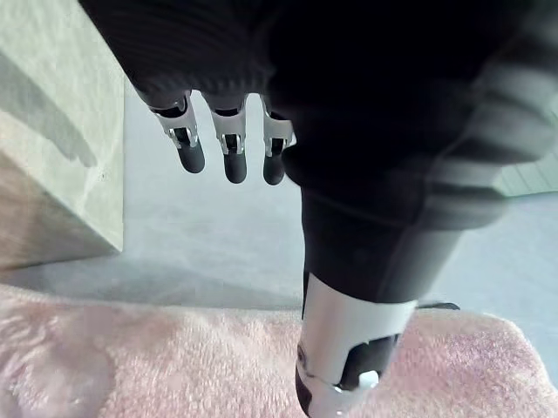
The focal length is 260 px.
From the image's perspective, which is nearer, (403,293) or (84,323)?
(403,293)

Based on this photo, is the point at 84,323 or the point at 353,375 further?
the point at 84,323

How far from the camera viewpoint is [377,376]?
79mm

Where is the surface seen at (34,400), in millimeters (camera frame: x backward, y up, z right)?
(-136, -100, -136)

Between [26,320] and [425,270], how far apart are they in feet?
0.726

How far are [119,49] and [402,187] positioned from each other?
0.247 ft

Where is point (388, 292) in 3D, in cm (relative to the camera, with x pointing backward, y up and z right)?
(-6.1, -1.8, 2.4)

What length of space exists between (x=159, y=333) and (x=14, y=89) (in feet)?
0.487

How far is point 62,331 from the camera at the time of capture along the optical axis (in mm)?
157

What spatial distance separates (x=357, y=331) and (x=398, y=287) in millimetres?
17

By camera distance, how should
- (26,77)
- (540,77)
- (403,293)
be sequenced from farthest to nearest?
1. (26,77)
2. (403,293)
3. (540,77)

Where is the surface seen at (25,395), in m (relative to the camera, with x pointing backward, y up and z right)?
(-0.137, -0.099, -0.141)

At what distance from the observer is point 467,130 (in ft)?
0.145

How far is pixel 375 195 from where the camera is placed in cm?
5.1

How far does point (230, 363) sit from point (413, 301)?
0.125 m

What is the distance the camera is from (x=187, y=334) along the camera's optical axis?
0.160 meters

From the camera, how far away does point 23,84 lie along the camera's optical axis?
128 mm

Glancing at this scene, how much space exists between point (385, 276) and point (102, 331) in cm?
17.9

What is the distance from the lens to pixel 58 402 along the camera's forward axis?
0.136 m

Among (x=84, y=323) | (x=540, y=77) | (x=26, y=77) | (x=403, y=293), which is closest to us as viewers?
(x=540, y=77)

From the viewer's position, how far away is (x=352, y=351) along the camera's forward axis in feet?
0.232

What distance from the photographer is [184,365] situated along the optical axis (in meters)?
0.149

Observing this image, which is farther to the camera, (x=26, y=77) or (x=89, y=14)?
(x=26, y=77)
